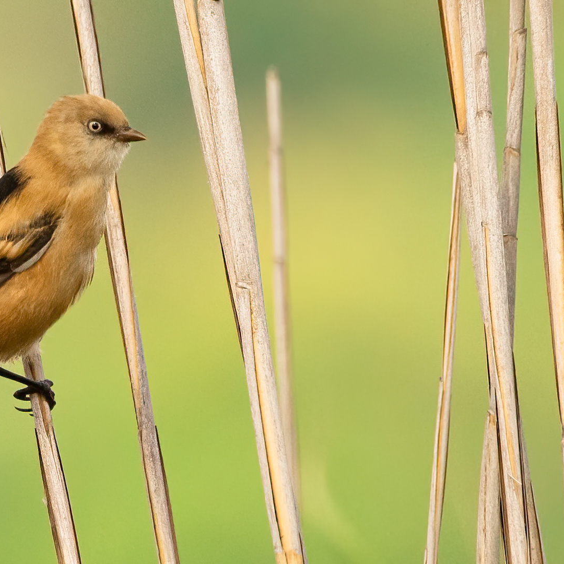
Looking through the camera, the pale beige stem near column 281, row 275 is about 35 cm away.
